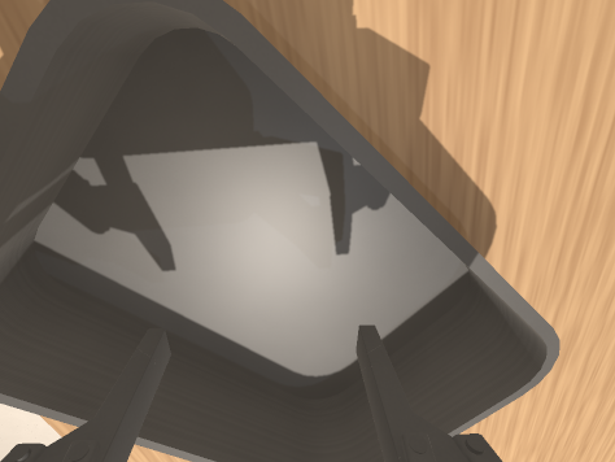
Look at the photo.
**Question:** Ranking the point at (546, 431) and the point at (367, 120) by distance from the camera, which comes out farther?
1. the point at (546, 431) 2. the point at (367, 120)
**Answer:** 1

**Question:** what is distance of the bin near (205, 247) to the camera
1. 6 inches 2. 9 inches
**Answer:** 1

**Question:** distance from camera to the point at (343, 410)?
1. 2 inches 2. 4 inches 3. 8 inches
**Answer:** 3

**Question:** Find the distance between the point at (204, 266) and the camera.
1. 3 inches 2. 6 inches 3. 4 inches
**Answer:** 2

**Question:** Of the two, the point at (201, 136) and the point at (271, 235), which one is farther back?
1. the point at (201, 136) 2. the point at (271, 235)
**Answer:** 2

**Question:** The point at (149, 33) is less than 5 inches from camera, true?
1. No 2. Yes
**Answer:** 2

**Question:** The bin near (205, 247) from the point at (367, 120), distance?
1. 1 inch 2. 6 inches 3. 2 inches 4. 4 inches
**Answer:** 4

